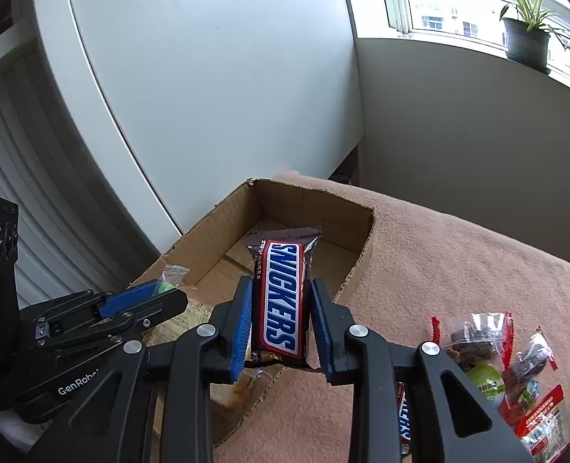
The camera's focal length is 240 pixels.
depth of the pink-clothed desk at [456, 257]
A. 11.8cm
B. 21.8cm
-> B.
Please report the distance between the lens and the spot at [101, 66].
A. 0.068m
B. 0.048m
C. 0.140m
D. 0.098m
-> C.
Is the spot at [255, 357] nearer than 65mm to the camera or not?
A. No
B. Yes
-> A.
